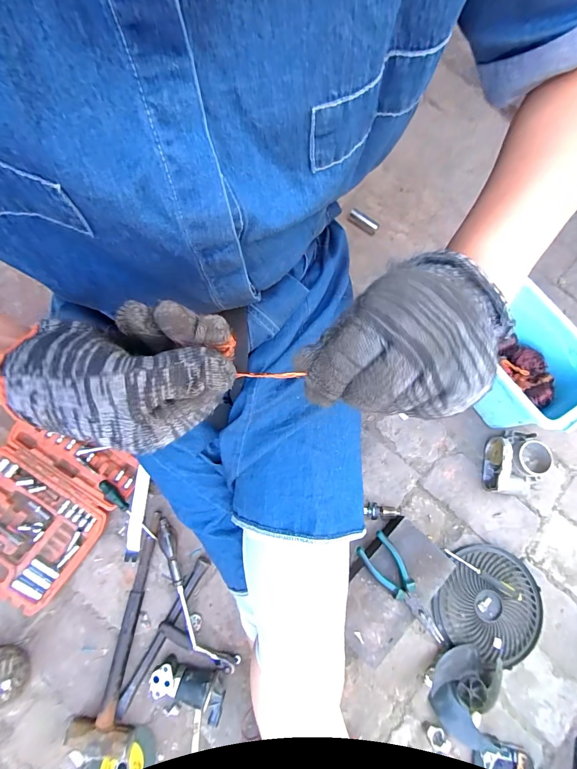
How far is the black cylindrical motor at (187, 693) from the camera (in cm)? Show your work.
Edges: (150, 676), (223, 702)
Actual span across the line of sight ~ 12.6 cm
Span in pixels = sqrt((223 - 150)**2 + (702 - 676)**2) = 77 px
Focal length ~ 360 px
Distance from the camera = focal length * actual span / span in pixels = 360 * 12.6 / 77 = 58.9 cm
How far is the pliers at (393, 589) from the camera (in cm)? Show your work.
Edges: (377, 531), (441, 644)
Actual span across the line of sight ~ 22.0 cm
Span in pixels = sqrt((441 - 377)**2 + (644 - 531)**2) = 130 px
Distance from the camera = focal length * actual span / span in pixels = 360 * 22.0 / 130 = 60.9 cm
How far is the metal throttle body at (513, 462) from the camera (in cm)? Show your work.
Edges: (482, 463), (553, 462)
Actual span across the line of sight ~ 14.0 cm
Span in pixels = sqrt((553 - 482)**2 + (463 - 462)**2) = 71 px
Distance from the camera = focal length * actual span / span in pixels = 360 * 14.0 / 71 = 71.0 cm
